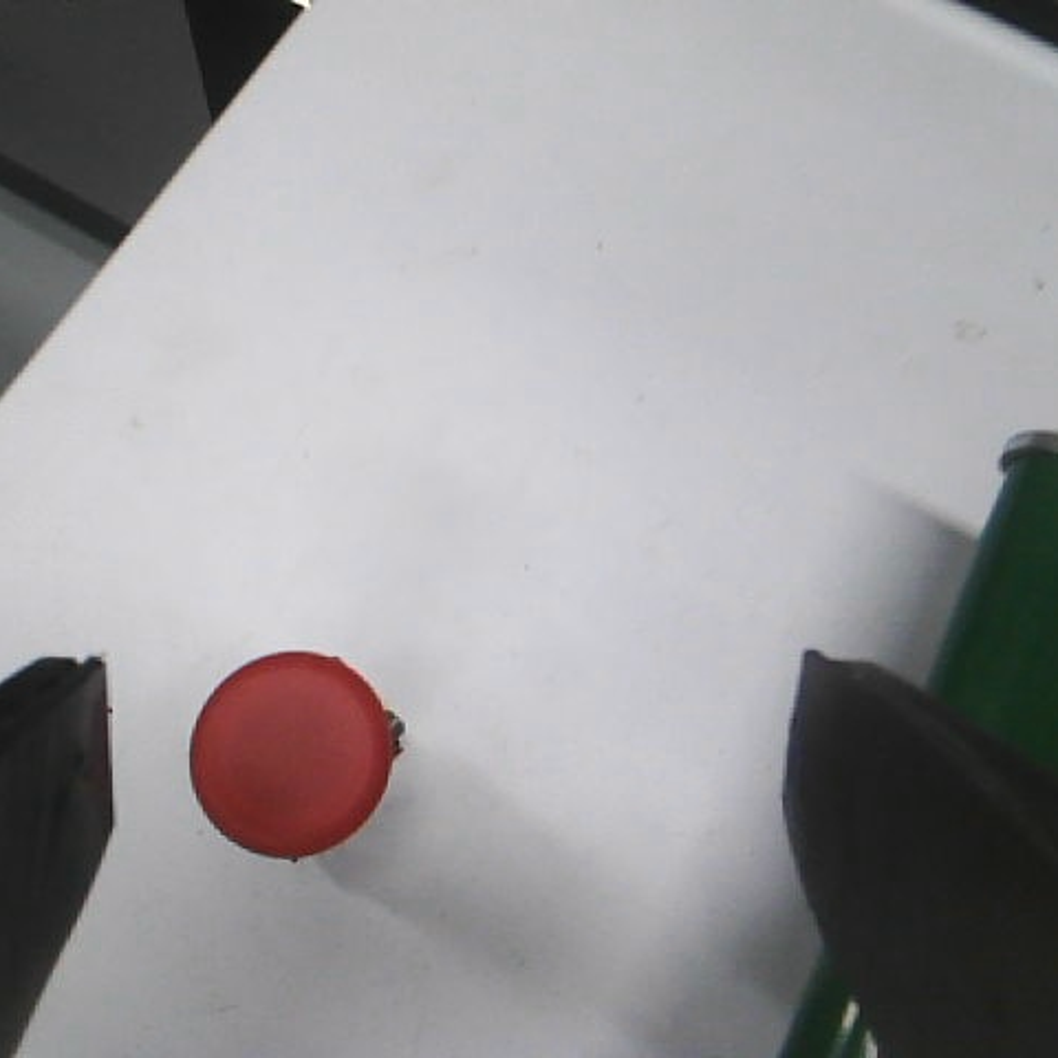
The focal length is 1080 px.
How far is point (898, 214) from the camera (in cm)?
34.2
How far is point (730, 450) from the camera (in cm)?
31.2
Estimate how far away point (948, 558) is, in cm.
30.5
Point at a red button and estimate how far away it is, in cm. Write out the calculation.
Position in the image: (289, 748)
Opposite edges: (218, 827), (363, 682)
Apparent size = sqrt((363 - 218)^2 + (827 - 682)^2) = 205 px
Real size: about 3.8 cm
Depth = focal length * real size / apparent size = 1080 * 3.8 / 205 = 20.0 cm
